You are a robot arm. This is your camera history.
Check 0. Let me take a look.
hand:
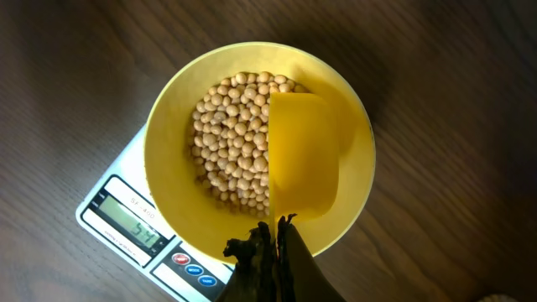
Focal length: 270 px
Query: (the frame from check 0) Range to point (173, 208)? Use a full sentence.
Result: The camera is separated from point (173, 208) by 5.9 in.
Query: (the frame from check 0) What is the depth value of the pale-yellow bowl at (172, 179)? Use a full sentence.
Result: The z-distance from the camera to the pale-yellow bowl at (172, 179) is 6.1 in.
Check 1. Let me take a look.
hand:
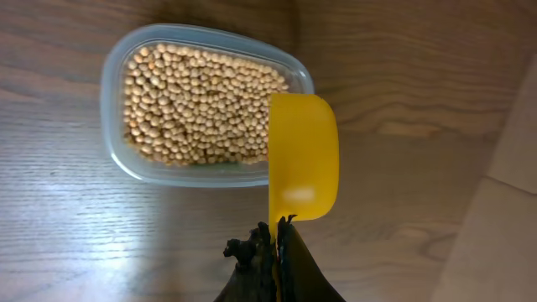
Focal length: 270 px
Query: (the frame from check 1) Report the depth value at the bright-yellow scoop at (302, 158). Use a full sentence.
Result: From the lens, the bright-yellow scoop at (302, 158) is about 4.1 in away.
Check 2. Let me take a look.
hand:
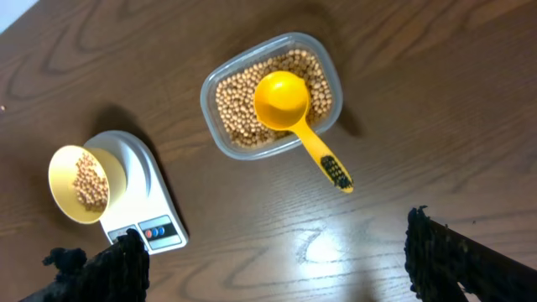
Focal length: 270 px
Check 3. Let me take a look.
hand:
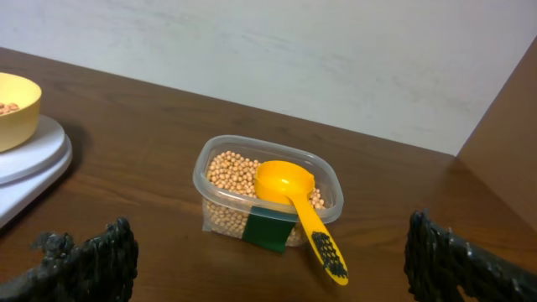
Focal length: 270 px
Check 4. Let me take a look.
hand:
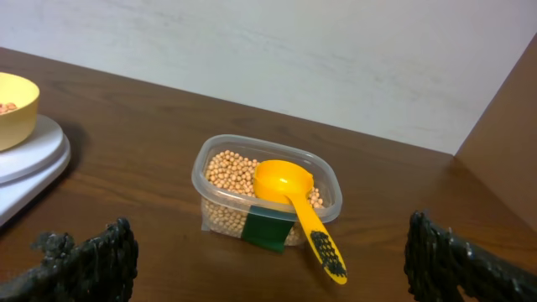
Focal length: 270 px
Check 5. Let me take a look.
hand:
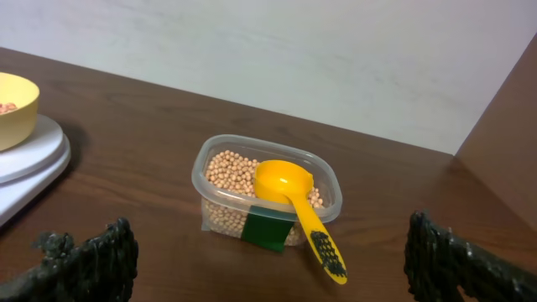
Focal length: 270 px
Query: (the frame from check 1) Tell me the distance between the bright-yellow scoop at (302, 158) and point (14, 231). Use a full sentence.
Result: Taking depth into account, the bright-yellow scoop at (302, 158) and point (14, 231) are 11.8 in apart.
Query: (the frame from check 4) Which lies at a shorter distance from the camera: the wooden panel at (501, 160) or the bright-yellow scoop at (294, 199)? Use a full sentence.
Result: Between the bright-yellow scoop at (294, 199) and the wooden panel at (501, 160), the nearer to the camera turns out to be the bright-yellow scoop.
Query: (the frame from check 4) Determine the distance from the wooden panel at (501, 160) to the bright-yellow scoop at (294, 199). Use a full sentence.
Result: The distance separating the wooden panel at (501, 160) and the bright-yellow scoop at (294, 199) is roughly 22.6 in.
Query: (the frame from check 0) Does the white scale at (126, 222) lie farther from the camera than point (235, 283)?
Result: yep
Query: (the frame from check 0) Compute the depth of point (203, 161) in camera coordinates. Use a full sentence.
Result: Judging by eye, point (203, 161) is 6.8 in from the camera.
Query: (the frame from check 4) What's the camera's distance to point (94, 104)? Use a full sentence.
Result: Point (94, 104) lies at roughly 18.2 in from the camera.
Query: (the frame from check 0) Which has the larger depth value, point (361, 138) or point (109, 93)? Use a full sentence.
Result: Comparing point (109, 93) and point (361, 138), the more distant object is point (109, 93).
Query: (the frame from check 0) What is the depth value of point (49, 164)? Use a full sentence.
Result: Point (49, 164) appears at a camera distance of 8.8 in.
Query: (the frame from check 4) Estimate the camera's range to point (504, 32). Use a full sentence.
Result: The depth of point (504, 32) is 21.9 in.
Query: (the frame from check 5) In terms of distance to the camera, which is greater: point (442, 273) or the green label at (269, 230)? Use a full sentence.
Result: Comparing point (442, 273) with the green label at (269, 230), the object at greater depth is the green label at (269, 230).
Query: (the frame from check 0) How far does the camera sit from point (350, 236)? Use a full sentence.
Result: Point (350, 236) sits 9.4 in from the camera.
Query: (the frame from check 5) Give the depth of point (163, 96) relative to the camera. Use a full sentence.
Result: The distance between the camera and point (163, 96) comes out to 21.9 in.
